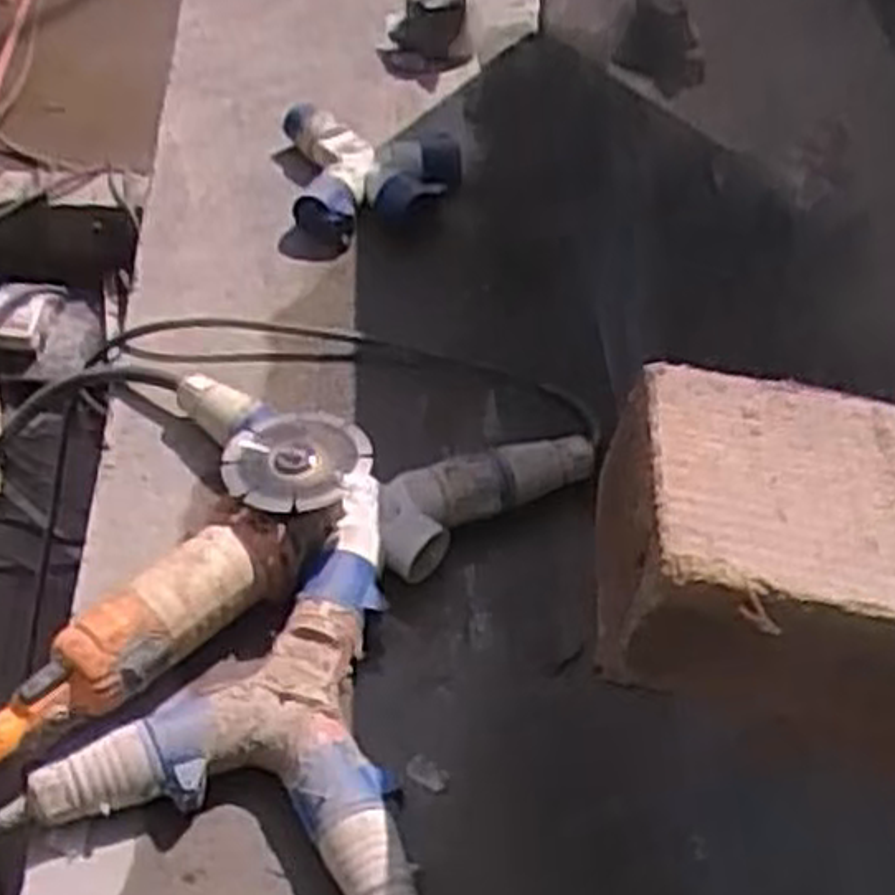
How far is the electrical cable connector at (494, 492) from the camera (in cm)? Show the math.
Opposite edges: (384, 566), (590, 439)
Real size ≈ 18.9 cm
Size in the image = √((590 - 384)² + (566 - 439)²) = 242 px
Focal length ≈ 1250 px
Depth = focal length · real size / size in the image = 1250 · 18.9 / 242 = 97.6 cm
